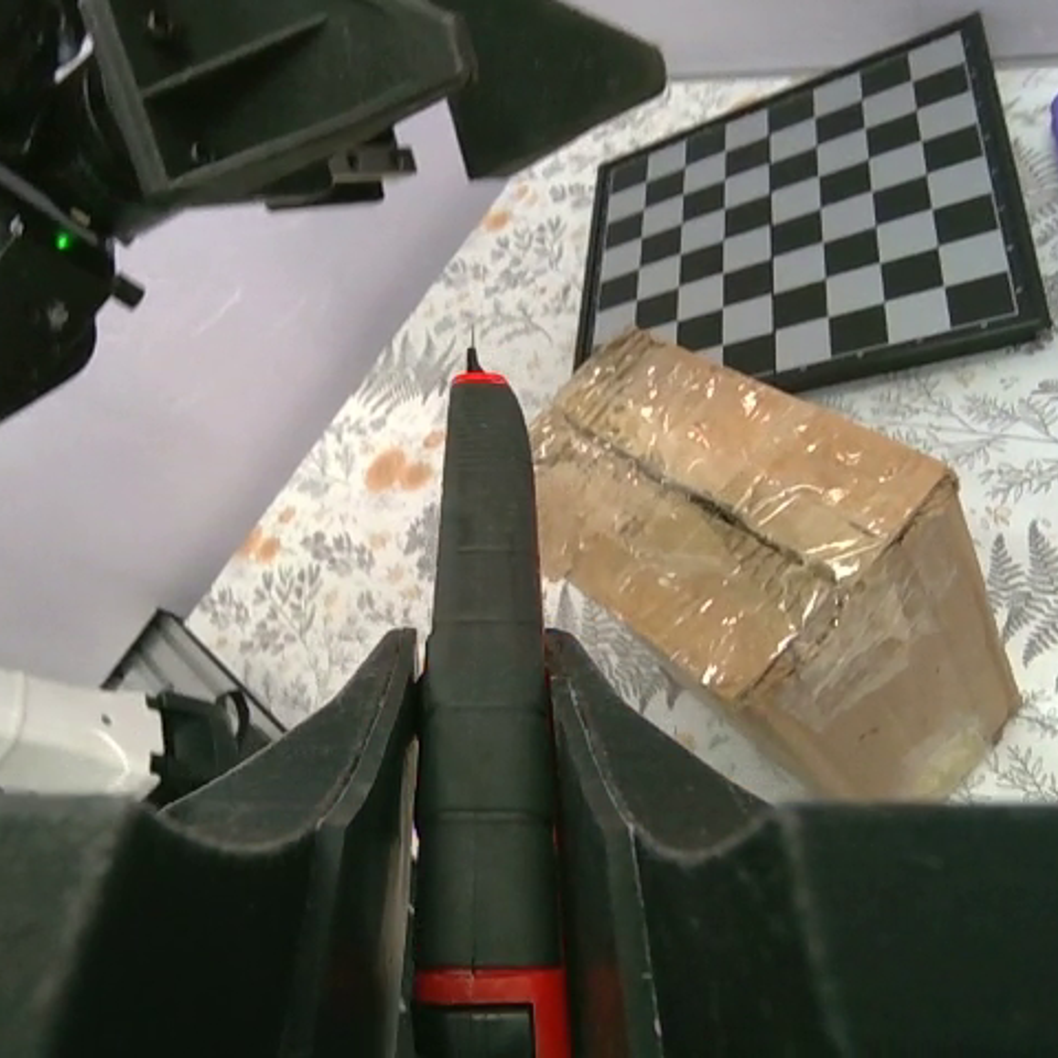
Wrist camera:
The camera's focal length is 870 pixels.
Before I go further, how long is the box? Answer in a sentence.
I'd put the box at 0.263 meters.
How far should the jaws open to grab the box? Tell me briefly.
0.106 meters, roughly.
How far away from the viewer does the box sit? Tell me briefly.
Depth: 0.290 meters.
